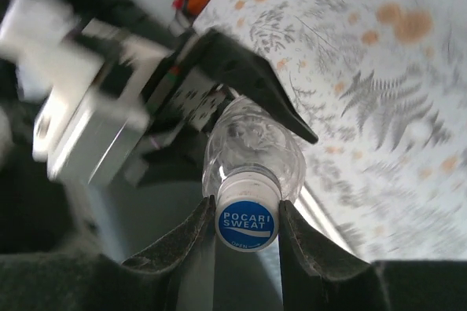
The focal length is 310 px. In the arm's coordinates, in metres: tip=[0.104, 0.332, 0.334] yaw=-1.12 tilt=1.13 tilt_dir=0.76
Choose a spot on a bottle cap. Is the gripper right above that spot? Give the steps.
Bottle cap: at (246, 221)
Spot straight below the gripper: (249, 204)
Error right in the picture ~ 0.020 m
Error up in the picture ~ -0.007 m
Picture right, in the arm's axes = (cos(yaw), sin(yaw)) = (cos(-1.12), sin(-1.12)) = (0.436, -0.900)
Picture up, in the arm's axes = (-sin(yaw), cos(yaw)) = (0.900, 0.436)
Move = error right * picture right + error up * picture up = 0.020 * (0.436, -0.900) + (-0.007) * (0.900, 0.436) = (0.002, -0.021) m
New position = tip + move = (0.104, 0.332) + (0.002, -0.021) = (0.106, 0.311) m
Length of the move = sqrt(0.002**2 + (-0.021)**2) = 0.021 m
Lined up (within 0.02 m)? 0.021 >= 0.02, so no
